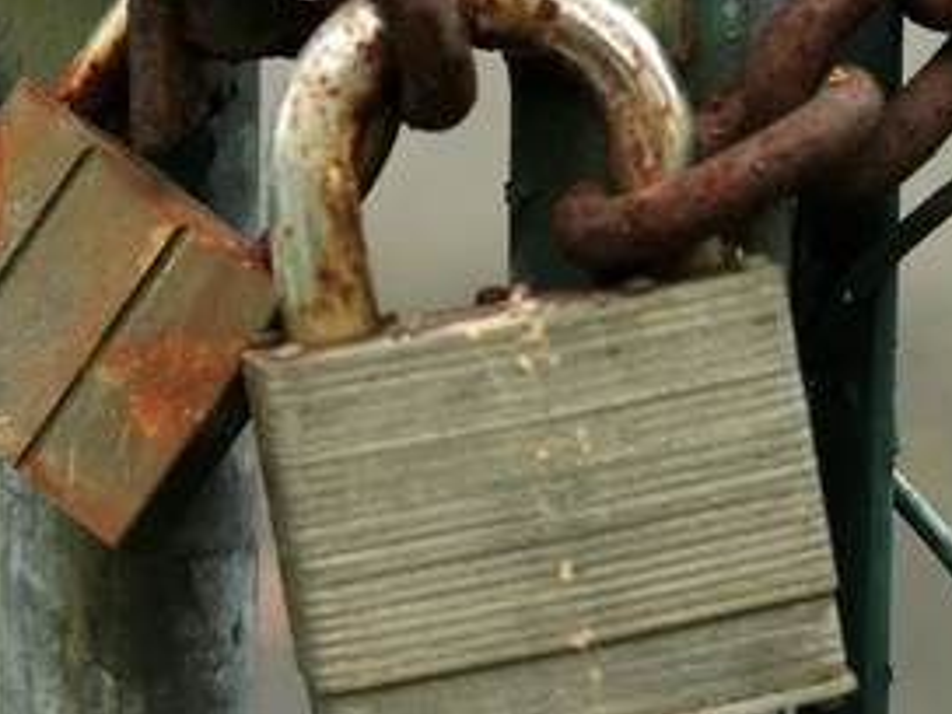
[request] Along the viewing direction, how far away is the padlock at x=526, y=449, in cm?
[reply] 46.2 centimetres
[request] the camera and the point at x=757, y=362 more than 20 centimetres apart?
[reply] Yes
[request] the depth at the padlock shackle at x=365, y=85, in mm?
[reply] 470 millimetres
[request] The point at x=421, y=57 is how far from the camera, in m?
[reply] 0.463 metres
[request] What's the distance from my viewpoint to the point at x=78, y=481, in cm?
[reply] 48.2 centimetres
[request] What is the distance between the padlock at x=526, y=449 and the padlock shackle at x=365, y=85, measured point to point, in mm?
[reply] 43 millimetres
